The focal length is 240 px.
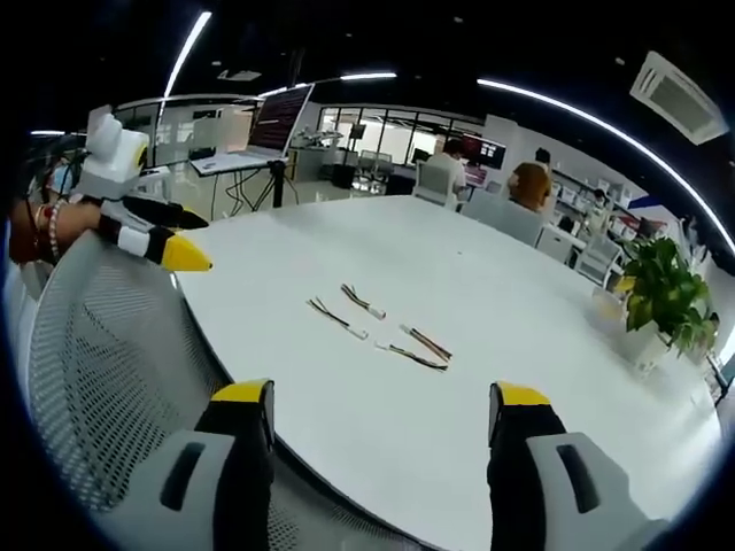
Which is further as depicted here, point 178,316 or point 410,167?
point 410,167

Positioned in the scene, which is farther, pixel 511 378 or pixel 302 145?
pixel 302 145

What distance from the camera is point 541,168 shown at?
6.066 ft

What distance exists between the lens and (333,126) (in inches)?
223.82

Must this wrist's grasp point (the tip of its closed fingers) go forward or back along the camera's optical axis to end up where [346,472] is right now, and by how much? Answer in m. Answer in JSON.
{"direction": "forward", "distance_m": 0.027}

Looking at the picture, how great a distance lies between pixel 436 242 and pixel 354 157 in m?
5.571

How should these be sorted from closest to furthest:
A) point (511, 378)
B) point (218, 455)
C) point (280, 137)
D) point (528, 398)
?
point (218, 455) → point (528, 398) → point (511, 378) → point (280, 137)

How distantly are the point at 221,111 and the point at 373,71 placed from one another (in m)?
3.916

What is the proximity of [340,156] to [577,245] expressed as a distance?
5.116 meters

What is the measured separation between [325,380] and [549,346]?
15.47 inches

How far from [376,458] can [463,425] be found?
101 mm

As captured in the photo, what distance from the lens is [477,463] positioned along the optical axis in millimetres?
172

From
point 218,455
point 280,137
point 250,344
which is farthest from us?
point 280,137

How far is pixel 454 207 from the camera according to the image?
7.867ft

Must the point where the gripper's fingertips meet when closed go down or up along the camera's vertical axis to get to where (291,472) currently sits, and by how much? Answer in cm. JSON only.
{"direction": "down", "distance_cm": 10.7}

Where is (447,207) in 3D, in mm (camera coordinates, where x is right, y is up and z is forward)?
(721, 739, 2333)

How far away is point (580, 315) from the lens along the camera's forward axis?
19.46 inches

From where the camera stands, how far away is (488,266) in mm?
616

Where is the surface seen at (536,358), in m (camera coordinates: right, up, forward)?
(0.263, -0.130, 0.321)

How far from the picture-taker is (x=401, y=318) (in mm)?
352

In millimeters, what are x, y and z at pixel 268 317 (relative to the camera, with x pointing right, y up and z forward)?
(-143, -50, 295)

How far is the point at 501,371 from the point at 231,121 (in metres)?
6.934

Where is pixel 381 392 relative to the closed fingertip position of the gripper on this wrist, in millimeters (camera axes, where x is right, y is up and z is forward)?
(-6, -64, 110)

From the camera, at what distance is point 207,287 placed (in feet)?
1.018

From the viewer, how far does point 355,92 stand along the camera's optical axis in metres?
4.818

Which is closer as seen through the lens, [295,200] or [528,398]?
[528,398]

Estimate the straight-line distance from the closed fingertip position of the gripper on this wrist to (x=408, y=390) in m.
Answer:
0.137
